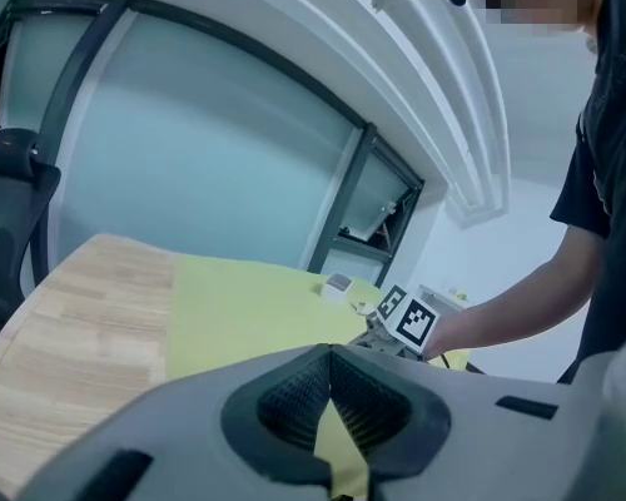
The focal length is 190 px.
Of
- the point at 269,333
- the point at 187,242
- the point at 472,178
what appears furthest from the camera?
the point at 472,178

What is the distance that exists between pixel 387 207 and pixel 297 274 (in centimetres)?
136.8

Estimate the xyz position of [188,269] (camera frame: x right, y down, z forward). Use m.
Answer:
(-0.382, 0.058, 0.526)

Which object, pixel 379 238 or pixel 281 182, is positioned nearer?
pixel 281 182

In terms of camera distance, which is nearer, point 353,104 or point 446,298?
point 353,104

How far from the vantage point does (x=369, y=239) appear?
198.7 centimetres

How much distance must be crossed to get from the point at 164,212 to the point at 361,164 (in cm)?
122.8

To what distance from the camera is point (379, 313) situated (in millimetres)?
277

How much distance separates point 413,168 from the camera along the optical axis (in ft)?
4.977

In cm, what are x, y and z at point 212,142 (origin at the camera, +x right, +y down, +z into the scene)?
(-51.2, -54.3, 82.4)

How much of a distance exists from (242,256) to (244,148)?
0.627 meters

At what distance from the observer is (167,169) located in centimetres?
76.7

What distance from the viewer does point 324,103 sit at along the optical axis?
1.008 metres

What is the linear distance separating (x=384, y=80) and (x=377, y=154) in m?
0.599

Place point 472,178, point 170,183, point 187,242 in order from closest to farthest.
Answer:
1. point 170,183
2. point 187,242
3. point 472,178

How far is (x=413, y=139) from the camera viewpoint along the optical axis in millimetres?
1081

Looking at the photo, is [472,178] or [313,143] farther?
[472,178]

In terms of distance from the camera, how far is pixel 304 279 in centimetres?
84.5

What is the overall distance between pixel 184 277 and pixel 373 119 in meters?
1.352

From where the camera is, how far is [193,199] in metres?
0.889

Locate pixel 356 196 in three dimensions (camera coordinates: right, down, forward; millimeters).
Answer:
(370, -475, 1573)

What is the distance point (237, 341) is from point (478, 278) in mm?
2723

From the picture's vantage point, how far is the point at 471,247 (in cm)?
200.3
